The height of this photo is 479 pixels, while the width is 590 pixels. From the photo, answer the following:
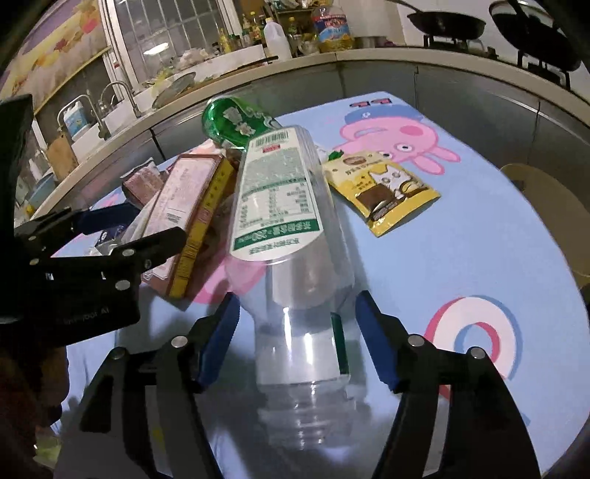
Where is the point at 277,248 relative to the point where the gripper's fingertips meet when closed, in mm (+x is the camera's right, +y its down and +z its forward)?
(-10, -33, -26)

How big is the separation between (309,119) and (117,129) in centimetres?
118.3

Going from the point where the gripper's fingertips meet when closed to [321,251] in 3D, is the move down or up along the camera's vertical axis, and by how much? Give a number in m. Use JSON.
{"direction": "up", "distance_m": 0.032}

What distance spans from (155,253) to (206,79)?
4.021 ft

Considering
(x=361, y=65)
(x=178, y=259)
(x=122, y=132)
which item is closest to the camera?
(x=178, y=259)

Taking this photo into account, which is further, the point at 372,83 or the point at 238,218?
the point at 372,83

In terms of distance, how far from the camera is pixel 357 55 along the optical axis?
601 mm

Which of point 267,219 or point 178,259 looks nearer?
point 267,219

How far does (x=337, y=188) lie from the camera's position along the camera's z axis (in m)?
0.19

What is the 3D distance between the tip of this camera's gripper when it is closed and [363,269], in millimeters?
52

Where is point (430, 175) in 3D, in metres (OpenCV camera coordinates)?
(0.133, -0.065, 0.191)

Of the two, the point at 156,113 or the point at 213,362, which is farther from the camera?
the point at 156,113

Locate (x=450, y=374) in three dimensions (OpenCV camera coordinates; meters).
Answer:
(0.055, 0.048, 0.056)

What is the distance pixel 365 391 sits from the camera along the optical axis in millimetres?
101

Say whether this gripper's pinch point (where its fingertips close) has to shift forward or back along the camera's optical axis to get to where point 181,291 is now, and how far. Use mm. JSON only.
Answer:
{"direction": "forward", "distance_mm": 26}

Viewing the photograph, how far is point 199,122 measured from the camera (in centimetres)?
66.2

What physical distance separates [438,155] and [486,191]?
7.5cm

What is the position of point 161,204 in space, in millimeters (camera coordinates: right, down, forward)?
(-114, -31, 167)

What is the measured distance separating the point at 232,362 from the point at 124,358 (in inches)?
3.29

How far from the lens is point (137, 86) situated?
82.2cm

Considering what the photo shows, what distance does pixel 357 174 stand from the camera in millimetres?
192

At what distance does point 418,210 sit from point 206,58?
137.1 centimetres

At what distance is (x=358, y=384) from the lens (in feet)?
0.34

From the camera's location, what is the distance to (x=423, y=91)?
0.48 metres

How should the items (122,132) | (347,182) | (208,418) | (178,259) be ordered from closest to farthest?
(208,418) → (178,259) → (347,182) → (122,132)

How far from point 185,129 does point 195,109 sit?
0.08m

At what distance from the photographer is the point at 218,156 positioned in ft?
0.56
